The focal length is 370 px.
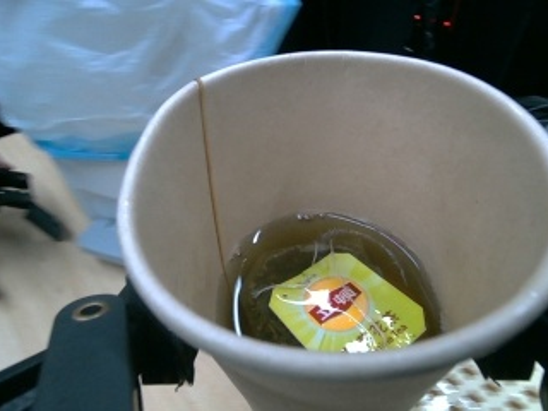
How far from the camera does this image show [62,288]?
34.5 cm

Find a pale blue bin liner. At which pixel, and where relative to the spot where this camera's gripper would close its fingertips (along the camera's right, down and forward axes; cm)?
[100,59], offset (-11.5, -9.2, 11.0)

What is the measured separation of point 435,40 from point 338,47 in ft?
1.85

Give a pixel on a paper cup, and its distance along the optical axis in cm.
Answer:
[357, 172], 12.4 cm

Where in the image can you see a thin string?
[209, 172]

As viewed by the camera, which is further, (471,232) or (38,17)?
(38,17)

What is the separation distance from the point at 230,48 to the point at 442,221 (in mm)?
197

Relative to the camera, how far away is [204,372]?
0.931 ft

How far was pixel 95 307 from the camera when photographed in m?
0.07

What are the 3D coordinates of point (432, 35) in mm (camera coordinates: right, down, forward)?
(776, -835, 1780)

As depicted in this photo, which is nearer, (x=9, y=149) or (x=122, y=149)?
(x=122, y=149)

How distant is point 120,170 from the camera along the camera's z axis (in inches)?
11.67

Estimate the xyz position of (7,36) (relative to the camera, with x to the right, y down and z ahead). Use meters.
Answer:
(-0.154, -0.098, 0.221)

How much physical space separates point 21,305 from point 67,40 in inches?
9.51

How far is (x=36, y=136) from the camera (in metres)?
0.28

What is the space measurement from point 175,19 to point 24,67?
96mm

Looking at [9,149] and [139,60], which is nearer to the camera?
[139,60]

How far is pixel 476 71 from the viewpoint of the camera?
67.63 inches

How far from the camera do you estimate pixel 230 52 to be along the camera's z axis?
249mm

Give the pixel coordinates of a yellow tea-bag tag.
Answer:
[346,303]

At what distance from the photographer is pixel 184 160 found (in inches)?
3.48

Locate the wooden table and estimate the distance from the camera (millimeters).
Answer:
(5, 315), 327 millimeters
